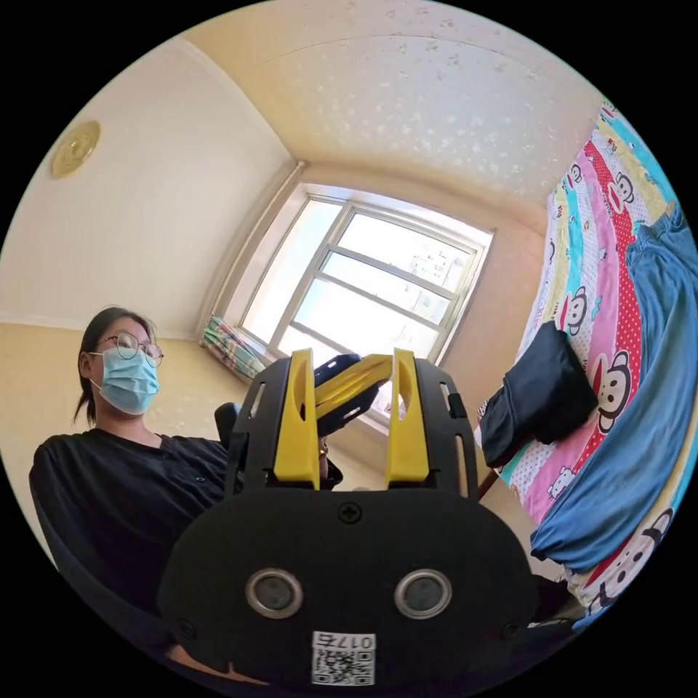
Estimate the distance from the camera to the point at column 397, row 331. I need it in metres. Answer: About 1.76 meters.
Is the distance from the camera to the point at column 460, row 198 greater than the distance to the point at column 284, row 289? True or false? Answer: False.
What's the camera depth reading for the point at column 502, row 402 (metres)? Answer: About 0.69 meters.
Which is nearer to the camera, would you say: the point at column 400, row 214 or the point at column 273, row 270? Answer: The point at column 400, row 214.
